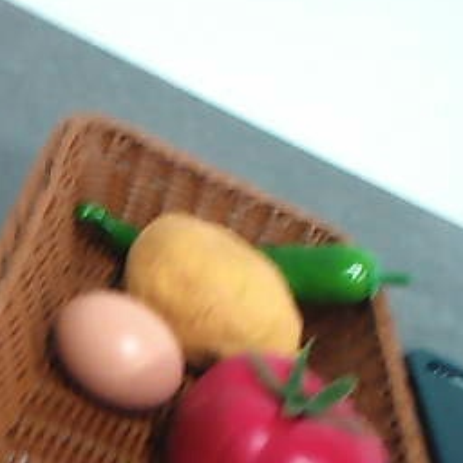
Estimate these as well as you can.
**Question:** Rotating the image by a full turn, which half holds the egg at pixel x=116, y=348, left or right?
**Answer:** left

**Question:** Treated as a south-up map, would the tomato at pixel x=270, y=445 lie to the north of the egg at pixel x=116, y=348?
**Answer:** yes

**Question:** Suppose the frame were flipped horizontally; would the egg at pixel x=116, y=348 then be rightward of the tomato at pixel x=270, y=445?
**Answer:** yes

